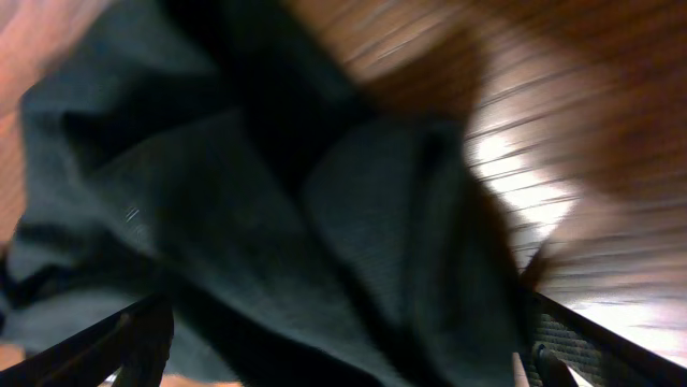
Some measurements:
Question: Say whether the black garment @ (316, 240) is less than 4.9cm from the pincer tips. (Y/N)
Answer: Y

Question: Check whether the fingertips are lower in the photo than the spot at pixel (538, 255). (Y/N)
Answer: Y

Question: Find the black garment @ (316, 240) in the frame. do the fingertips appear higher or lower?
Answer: lower

